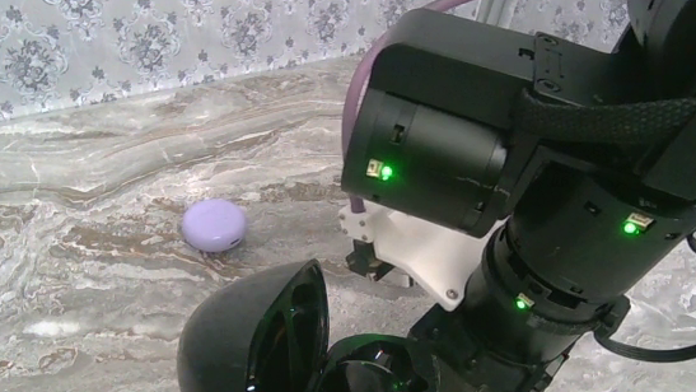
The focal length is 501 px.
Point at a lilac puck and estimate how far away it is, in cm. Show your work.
Pixel: (214, 226)
Edge pixels: (181, 226), (246, 226)
Apparent span = 246 - 181 = 65 px
Real span ≈ 4.9 cm
Depth = focal length * real span / apparent span = 501 * 4.9 / 65 = 37.8 cm
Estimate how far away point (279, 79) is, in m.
0.591
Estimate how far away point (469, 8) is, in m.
0.786
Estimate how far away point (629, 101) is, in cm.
15.5
